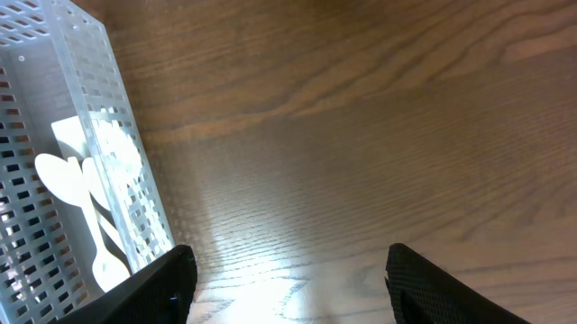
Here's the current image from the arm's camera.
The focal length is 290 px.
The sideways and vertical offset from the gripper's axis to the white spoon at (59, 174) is 22.9 cm left and 6.2 cm down.
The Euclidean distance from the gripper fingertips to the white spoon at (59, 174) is 30.2 cm.
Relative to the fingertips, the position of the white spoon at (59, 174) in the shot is higher.
